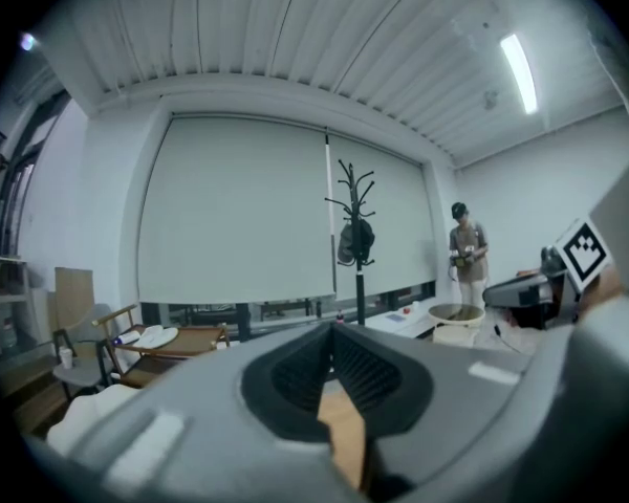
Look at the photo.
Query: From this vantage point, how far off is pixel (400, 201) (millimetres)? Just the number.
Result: 1752
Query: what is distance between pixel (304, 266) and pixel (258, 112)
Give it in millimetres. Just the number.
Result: 1584
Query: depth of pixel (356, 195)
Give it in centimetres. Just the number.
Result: 97.6
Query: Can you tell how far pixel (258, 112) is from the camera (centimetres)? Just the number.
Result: 121.3
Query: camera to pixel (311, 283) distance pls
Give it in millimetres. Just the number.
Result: 1342
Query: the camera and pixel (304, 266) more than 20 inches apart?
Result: Yes.
